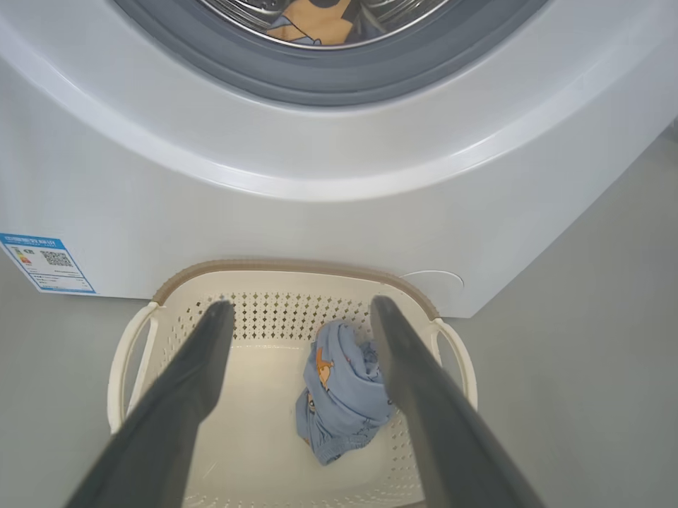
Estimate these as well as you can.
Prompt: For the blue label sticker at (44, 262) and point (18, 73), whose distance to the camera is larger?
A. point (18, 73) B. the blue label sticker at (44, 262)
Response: B. the blue label sticker at (44, 262)

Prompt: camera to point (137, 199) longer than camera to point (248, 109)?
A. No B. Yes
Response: B. Yes

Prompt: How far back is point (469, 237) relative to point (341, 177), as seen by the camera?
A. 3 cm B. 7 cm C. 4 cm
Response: B. 7 cm

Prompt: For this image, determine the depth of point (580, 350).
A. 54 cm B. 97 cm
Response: A. 54 cm

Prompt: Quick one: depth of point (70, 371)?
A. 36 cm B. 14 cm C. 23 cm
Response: A. 36 cm

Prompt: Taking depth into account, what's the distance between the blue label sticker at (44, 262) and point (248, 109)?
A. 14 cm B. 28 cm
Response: B. 28 cm

